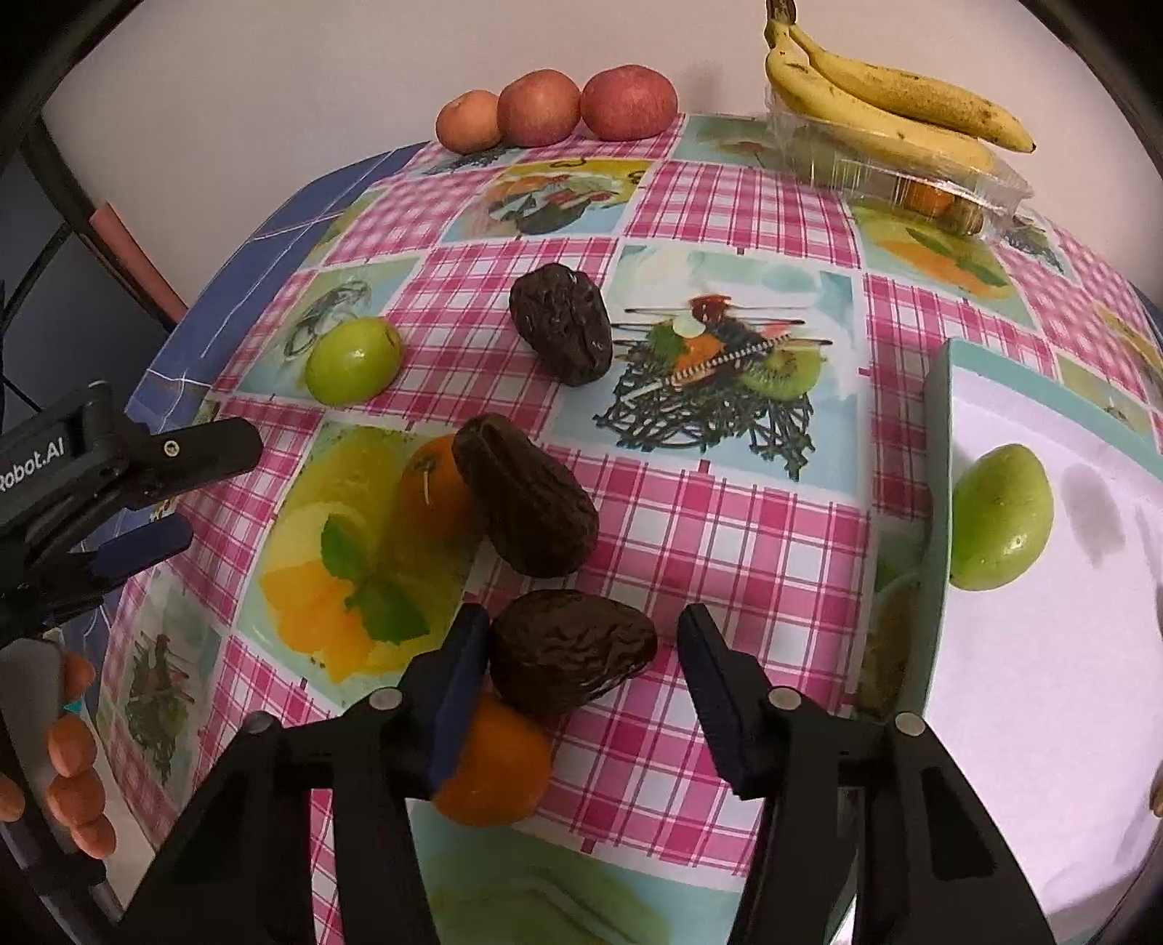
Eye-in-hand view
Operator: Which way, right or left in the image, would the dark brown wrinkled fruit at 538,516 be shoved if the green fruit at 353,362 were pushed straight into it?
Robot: right
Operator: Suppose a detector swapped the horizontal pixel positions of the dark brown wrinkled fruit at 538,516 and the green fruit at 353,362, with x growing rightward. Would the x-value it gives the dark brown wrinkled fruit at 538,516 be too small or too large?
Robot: too small
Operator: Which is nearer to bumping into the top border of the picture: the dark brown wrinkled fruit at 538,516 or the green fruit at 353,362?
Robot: the green fruit
